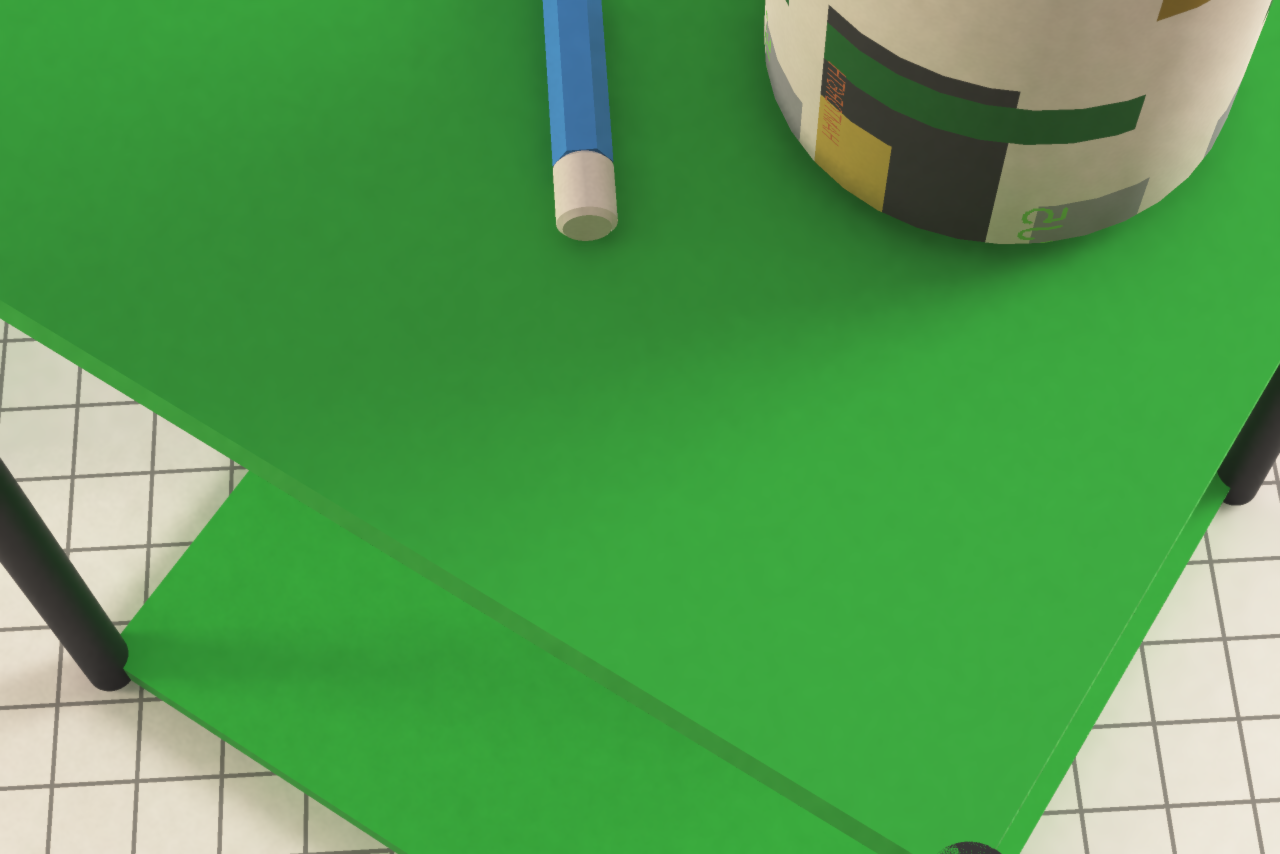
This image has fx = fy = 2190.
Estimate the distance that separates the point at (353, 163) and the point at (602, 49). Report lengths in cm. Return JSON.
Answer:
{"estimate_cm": 4.7}
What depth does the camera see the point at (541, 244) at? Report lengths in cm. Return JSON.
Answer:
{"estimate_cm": 36.4}
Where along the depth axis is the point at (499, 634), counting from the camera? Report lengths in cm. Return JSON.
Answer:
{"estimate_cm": 61.4}
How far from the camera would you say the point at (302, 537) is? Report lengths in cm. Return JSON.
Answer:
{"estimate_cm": 62.8}
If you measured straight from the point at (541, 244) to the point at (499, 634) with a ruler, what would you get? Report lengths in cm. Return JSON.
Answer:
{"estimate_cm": 26.6}
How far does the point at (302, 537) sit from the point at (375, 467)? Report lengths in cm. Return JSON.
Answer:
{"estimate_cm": 28.7}
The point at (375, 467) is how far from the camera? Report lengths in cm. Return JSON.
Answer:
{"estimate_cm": 34.7}
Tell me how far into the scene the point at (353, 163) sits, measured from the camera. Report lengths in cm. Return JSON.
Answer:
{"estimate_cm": 37.2}
